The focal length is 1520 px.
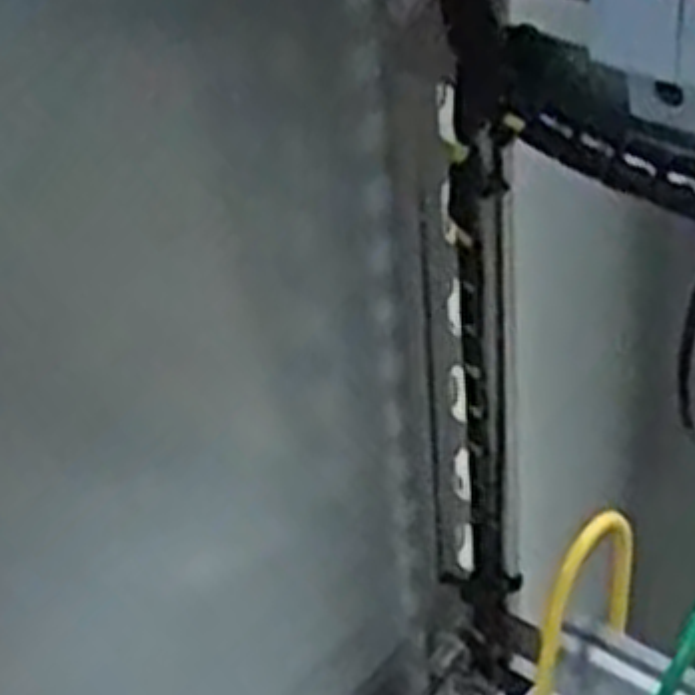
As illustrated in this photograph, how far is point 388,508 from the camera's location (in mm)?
486

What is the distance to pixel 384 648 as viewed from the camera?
1.649ft

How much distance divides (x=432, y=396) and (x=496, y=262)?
2.41 inches

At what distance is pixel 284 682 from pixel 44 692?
9.7 centimetres

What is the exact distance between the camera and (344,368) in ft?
1.481

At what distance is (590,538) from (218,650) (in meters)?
0.112

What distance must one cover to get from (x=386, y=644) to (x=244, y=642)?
0.227 feet

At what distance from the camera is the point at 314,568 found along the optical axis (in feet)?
1.526

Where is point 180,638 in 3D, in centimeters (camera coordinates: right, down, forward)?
(-4.7, 8.2, 42.8)

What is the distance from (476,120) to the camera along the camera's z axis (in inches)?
14.23

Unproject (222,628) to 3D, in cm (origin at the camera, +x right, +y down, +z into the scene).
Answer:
(-3.6, 8.2, 44.1)

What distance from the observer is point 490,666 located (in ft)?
1.580

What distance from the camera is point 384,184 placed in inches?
16.68

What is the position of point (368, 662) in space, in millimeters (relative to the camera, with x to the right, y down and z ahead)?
(7, 104, 499)

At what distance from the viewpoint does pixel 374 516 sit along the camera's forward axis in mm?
482

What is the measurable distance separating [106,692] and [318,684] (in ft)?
0.295

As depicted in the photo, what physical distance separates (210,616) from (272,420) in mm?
59

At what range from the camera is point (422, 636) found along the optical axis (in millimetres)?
516
